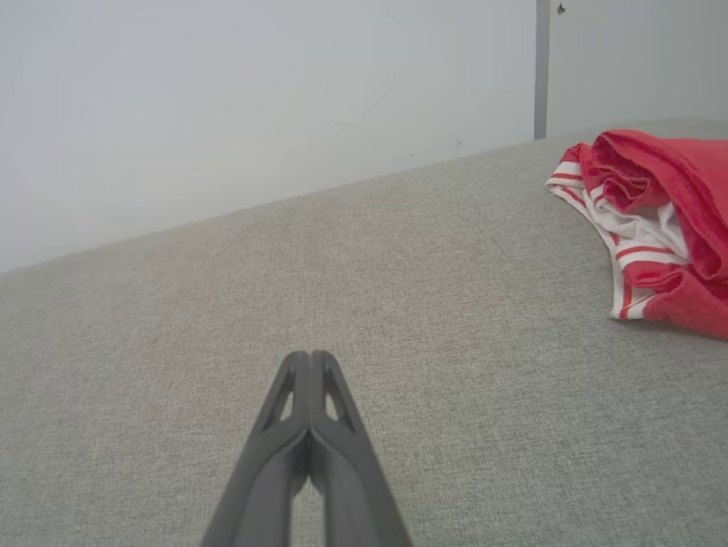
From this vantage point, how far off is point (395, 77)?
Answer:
58.0 centimeters
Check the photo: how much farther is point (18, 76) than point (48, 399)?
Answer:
27.8 centimeters
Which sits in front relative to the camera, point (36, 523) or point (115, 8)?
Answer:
point (36, 523)
